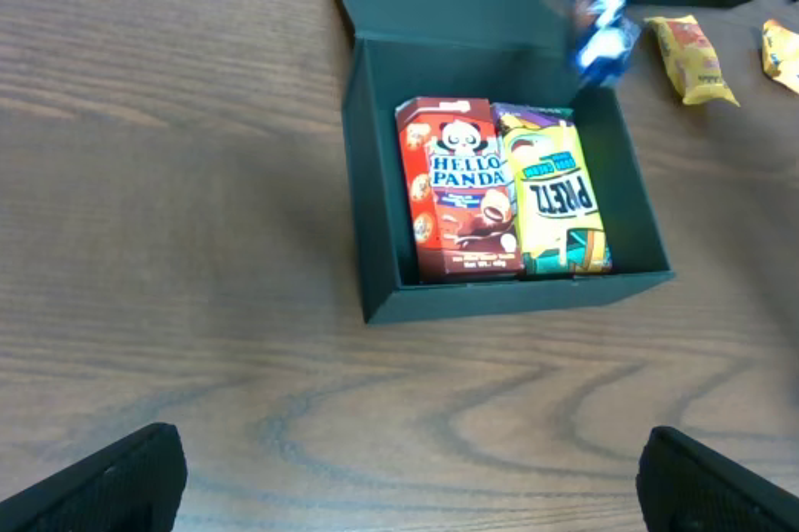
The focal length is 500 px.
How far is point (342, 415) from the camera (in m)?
0.327
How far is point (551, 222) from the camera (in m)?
0.375
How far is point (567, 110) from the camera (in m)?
0.425
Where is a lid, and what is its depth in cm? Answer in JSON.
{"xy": [521, 23], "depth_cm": 40.2}
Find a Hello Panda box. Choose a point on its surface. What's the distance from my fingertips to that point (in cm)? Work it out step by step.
Where the fingertips would meet: at (403, 452), depth ~ 9.5 cm
Hello Panda box: at (456, 173), depth ~ 35.5 cm
Forward = object depth - fingertip depth = 35.5 - 9.5 = 26.0 cm
Right of the fingertips ~ 3.5 cm
Down from the fingertips ~ -10.7 cm
Total distance = sqrt(forward**2 + right**2 + down**2) = sqrt(26.0**2 + 3.5**2 + (-10.7)**2) = 28.3 cm
